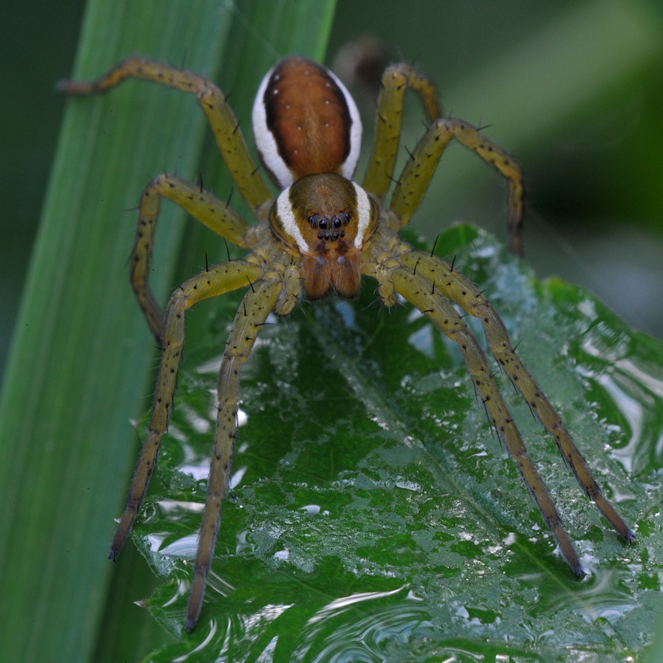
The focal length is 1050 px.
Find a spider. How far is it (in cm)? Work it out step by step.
Location: (322, 259)
Edges: (135, 56), (577, 573)
Span in the image = √((577 - 135)² + (573 - 56)²) = 680 px
Real span ≈ 4.5 cm
Distance = focal length · real span / span in the image = 1050 · 4.5 / 680 = 6.9 cm
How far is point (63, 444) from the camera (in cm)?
7.2
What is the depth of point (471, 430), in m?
0.060
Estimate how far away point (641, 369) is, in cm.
6.3
